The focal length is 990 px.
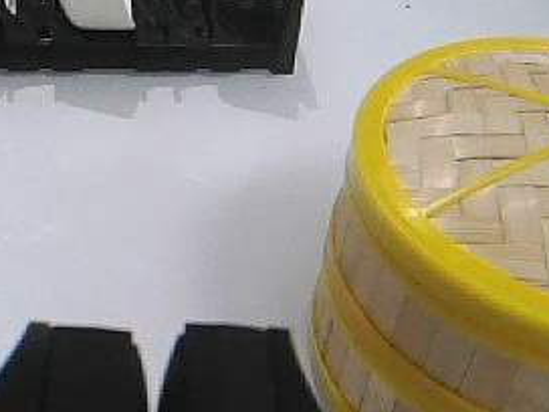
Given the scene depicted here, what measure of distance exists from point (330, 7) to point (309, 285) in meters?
0.320

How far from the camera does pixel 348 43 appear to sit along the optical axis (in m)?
0.793

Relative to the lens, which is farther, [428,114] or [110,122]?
[110,122]

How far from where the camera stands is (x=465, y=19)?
0.840 metres

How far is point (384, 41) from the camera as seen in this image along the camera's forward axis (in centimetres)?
80.1

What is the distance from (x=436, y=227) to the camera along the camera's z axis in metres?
0.431

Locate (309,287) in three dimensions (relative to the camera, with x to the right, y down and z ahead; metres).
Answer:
(0.020, 0.048, 0.592)

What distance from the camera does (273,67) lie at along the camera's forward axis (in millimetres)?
747

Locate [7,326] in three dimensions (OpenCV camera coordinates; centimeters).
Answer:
(-14.8, 6.7, 54.0)

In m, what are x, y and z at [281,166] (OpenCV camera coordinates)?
(0.005, -0.027, 0.672)

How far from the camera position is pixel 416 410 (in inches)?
18.47

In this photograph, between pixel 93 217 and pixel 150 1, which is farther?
pixel 150 1

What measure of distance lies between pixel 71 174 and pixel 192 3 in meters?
0.205

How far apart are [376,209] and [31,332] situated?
13.53 inches

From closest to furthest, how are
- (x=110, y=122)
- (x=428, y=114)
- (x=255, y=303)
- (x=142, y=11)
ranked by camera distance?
(x=428, y=114) < (x=255, y=303) < (x=110, y=122) < (x=142, y=11)

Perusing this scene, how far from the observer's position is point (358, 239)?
469 millimetres

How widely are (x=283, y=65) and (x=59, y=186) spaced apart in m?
0.207

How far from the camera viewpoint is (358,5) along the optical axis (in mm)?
839

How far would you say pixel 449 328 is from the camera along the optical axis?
0.430 metres

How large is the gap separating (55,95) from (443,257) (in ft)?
1.224

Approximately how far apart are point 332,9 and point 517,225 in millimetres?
436

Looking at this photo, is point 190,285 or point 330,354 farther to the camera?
point 190,285

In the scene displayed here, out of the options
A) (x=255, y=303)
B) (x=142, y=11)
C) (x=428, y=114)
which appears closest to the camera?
(x=428, y=114)
